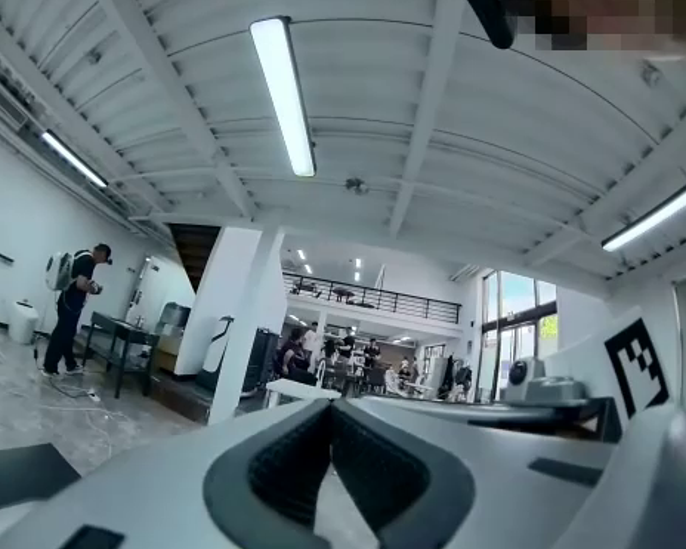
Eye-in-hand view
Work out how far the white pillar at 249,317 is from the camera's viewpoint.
Around 2.38 m.
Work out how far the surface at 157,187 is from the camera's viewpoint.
Around 2.63 m.
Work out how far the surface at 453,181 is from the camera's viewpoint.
Around 1.92 m.
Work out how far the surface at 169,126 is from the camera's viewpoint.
Around 1.65 m.
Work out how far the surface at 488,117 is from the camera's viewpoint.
Around 1.28 m.
